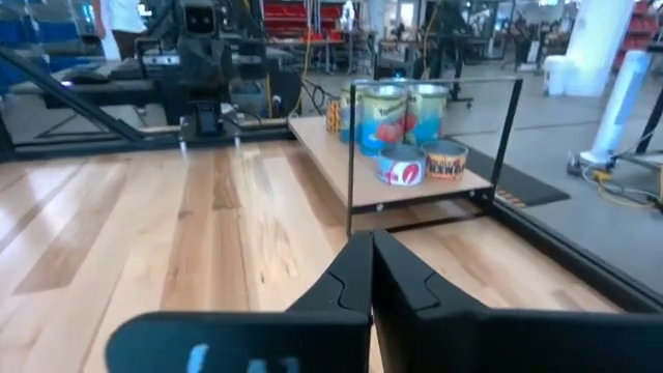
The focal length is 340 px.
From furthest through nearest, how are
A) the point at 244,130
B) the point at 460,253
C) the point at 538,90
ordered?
the point at 538,90, the point at 244,130, the point at 460,253

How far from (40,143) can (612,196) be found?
2.874m

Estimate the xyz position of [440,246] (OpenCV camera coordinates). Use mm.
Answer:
(124, 67, 389)

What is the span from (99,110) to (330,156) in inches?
18.05

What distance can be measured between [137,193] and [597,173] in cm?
303.9

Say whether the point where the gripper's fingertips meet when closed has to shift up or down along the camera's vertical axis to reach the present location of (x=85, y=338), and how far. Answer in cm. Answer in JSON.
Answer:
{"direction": "down", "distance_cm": 10.4}

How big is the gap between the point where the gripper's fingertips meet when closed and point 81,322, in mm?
305

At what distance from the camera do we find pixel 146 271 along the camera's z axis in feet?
1.135

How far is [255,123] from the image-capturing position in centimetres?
77.5

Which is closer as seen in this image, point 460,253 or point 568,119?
point 460,253

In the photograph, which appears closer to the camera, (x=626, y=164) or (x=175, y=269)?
(x=175, y=269)

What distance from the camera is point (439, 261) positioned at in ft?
1.194

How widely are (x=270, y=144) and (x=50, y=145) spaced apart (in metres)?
0.424

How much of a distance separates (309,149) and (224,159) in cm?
18.0

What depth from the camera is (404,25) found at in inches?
154.68

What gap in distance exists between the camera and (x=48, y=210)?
1.488ft

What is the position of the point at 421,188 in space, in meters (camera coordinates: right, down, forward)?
(0.111, 0.000, 0.430)

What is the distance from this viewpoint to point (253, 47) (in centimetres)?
55.6

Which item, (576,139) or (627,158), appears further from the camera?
(576,139)

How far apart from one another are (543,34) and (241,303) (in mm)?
5011

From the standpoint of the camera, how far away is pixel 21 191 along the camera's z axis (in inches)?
19.92

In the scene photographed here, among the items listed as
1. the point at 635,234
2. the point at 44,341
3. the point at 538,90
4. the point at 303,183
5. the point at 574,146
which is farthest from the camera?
the point at 538,90

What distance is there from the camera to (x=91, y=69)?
102.6cm

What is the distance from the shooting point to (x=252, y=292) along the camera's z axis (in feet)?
1.054

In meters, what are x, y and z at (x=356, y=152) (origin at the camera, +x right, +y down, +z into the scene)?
(0.036, -0.057, 0.541)

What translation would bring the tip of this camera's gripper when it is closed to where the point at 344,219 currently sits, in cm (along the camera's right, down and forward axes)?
(0.3, 2.2, 33.7)

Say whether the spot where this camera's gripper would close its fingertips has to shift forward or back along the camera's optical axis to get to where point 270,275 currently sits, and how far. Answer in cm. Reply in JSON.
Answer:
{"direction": "forward", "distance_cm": 23.6}
